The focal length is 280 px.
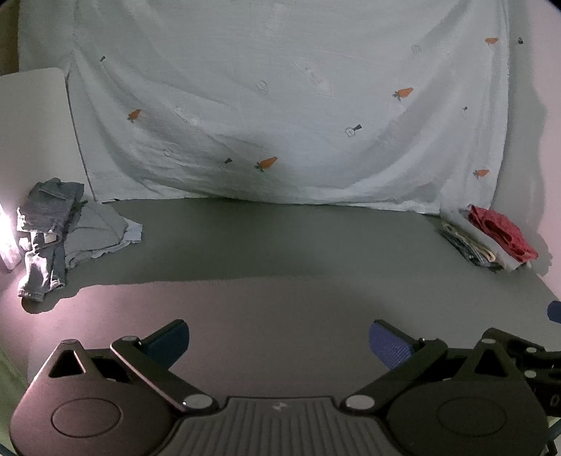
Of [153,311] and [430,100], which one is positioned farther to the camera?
[430,100]

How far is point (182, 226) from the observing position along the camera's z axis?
0.737 meters

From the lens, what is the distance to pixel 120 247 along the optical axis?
617mm

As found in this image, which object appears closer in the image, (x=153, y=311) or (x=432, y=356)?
(x=432, y=356)

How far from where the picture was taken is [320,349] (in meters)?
0.408

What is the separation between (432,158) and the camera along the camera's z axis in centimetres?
83.1

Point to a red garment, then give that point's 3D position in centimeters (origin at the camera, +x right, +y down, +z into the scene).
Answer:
(499,235), at (69.0, 0.7, 65.3)

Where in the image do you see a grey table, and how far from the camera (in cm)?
(279,255), 64.2 cm

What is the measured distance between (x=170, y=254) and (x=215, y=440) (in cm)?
62.1

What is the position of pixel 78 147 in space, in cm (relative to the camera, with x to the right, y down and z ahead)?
(-72.2, -30.7, 75.2)

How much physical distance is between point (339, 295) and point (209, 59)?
29.53 inches

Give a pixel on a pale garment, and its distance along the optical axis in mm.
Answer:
[95,230], 591 mm

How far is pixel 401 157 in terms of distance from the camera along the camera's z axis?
0.843m

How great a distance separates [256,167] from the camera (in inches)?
33.37

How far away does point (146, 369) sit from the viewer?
0.067 meters

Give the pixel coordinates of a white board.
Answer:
[25,137]

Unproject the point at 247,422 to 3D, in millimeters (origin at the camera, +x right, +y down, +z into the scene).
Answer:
(-7, 43, 49)

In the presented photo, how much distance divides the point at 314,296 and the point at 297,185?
1.472 ft

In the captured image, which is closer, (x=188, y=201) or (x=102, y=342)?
(x=102, y=342)

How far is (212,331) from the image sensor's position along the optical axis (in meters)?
0.425

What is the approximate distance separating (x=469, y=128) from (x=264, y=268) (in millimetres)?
874
